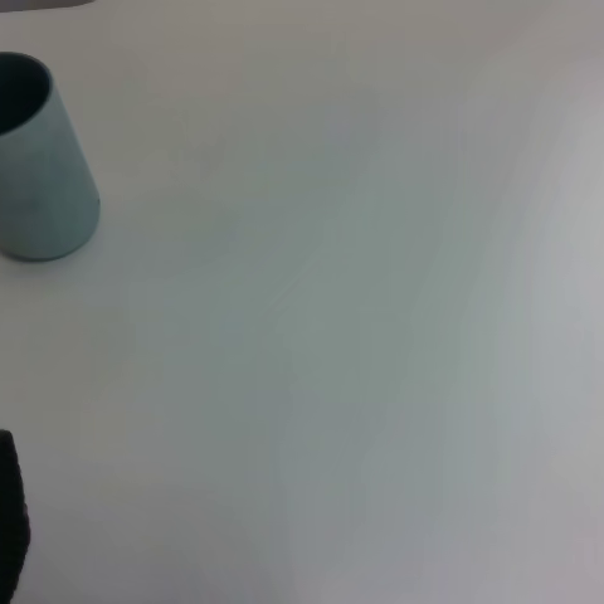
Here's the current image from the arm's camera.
### Is the teal cup near x=13, y=152 found on the right side of the jaws from the camera's view? (Y/N)
N

